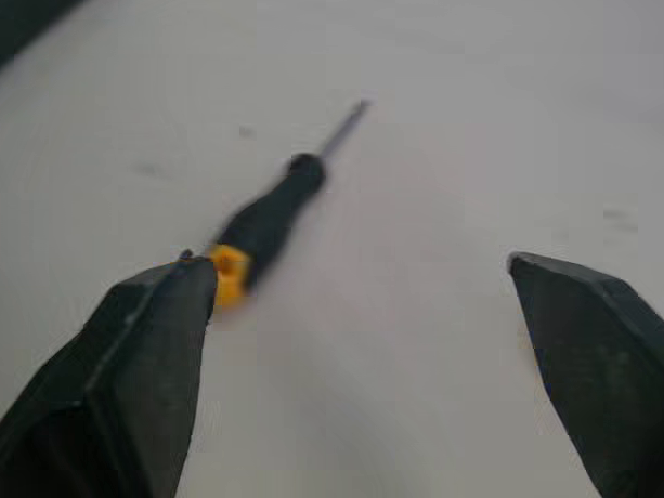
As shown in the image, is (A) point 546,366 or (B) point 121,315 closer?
(B) point 121,315

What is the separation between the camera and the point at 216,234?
0.586 ft

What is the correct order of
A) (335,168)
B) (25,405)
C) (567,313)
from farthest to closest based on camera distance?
1. (335,168)
2. (567,313)
3. (25,405)

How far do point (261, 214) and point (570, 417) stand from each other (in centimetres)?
12.7

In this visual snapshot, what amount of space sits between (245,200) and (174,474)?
0.448 feet

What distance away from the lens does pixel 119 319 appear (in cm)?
6.2

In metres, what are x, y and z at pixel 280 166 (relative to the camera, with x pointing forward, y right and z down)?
(0.211, -0.026, -0.041)

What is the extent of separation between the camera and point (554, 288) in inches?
3.19

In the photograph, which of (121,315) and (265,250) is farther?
(265,250)

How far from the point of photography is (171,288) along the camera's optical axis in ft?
0.239

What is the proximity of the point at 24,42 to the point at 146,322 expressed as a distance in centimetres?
25.7

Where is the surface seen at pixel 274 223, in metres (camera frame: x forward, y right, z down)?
(0.176, -0.024, -0.011)

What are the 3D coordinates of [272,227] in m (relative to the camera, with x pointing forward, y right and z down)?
(0.174, -0.025, -0.009)

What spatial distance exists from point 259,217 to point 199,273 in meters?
0.086

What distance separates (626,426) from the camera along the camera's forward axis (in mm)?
63

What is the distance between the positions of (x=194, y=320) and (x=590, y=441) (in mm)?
74

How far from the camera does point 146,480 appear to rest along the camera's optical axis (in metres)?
0.061

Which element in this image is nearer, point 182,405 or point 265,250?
point 182,405

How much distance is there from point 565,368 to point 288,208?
132 mm

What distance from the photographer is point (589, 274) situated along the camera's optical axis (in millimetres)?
75

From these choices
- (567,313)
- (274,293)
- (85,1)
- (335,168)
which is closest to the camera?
(567,313)

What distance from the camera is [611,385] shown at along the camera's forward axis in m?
0.065

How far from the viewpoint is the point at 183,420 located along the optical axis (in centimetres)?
7.6
